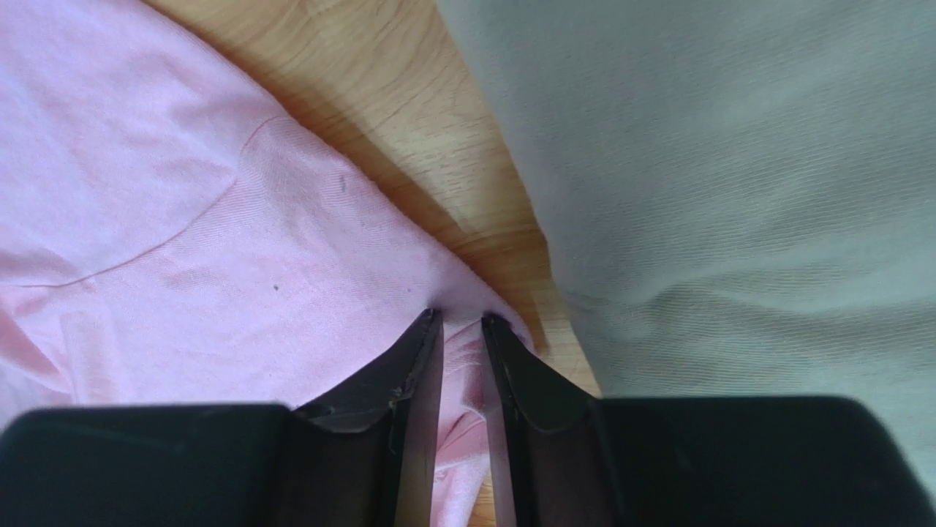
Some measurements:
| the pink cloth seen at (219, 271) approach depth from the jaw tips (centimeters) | 1.9 |
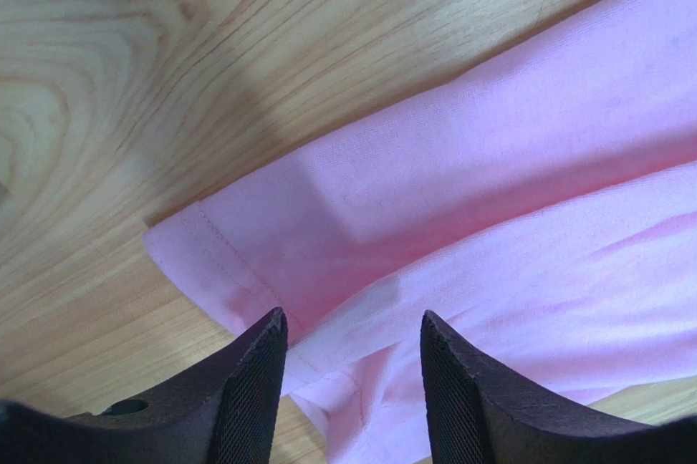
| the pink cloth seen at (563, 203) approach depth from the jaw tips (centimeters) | 4.2 |
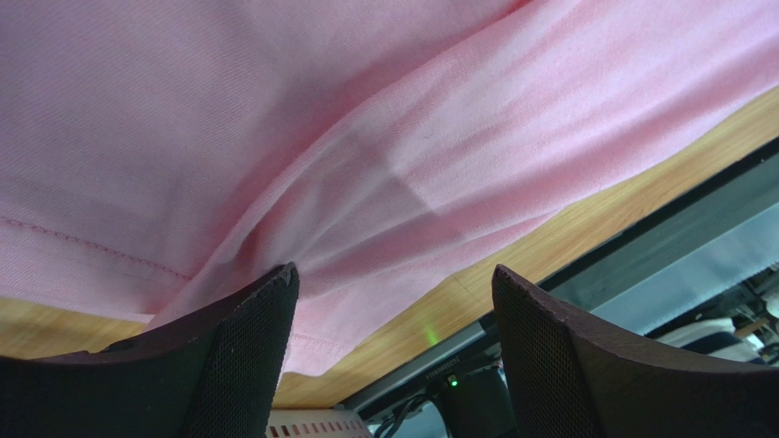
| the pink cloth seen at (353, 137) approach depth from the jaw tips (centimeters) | 0.8 |
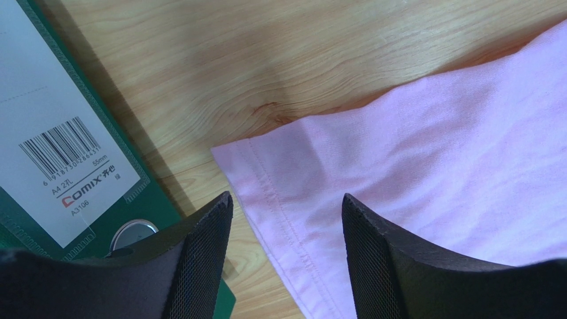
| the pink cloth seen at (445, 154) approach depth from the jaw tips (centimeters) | 2.8 |
